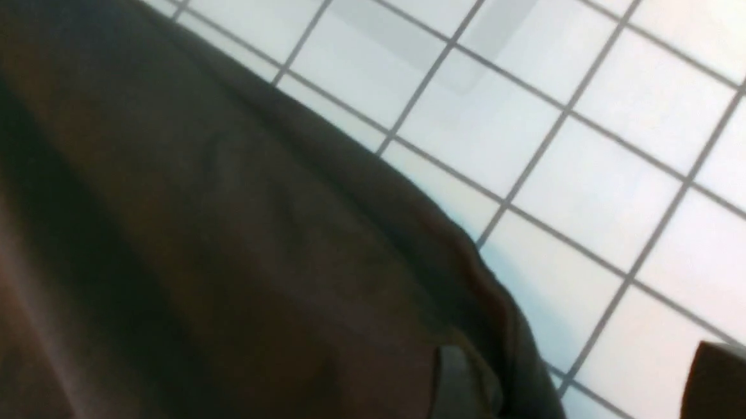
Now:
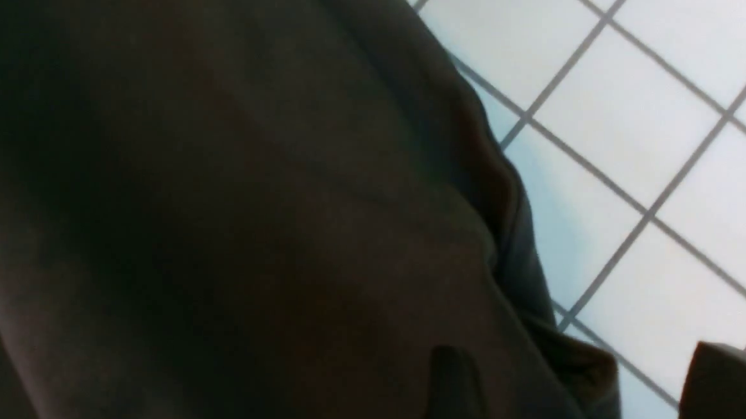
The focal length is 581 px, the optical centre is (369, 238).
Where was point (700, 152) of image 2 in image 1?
[668, 218]
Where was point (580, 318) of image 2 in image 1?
[577, 378]
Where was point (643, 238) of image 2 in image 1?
[626, 299]
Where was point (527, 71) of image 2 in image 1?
[503, 163]
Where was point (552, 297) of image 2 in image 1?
[550, 361]
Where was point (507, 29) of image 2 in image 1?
[481, 130]
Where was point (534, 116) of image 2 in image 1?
[513, 202]
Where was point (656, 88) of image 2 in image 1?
[619, 165]
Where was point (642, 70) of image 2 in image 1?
[605, 151]
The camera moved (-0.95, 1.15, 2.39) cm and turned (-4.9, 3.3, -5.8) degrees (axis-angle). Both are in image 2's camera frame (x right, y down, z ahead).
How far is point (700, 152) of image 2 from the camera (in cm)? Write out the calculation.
In image 1: (668, 218)
Lens distortion: small
Corrected for the turn = (668, 218) rotated by (4.9, -3.3, 5.8) degrees = (631, 197)
Disparity in x = 631 - 700 = -69 px
Pixels from centre = 631 - 369 = 262 px
Depth = (focal length * move right - pixels from centre * move ahead) / disparity = (581 * (-0.95) - 262 * 2.39) / (-69) = (-551.95 - 626.18) / (-69) = -1178.13 / (-69) = 17.1 cm
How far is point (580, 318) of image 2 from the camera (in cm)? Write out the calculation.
In image 1: (577, 378)
Lens distortion: small
Corrected for the turn = (577, 378) rotated by (4.9, -3.3, 5.8) degrees = (525, 342)
Disparity in x = 525 - 580 = -55 px
Pixels from centre = 525 - 369 = 156 px
Depth = (focal length * move right - pixels from centre * move ahead) / disparity = (581 * (-0.95) - 156 * 2.39) / (-55) = (-551.95 - 372.84) / (-55) = -924.79 / (-55) = 16.8 cm
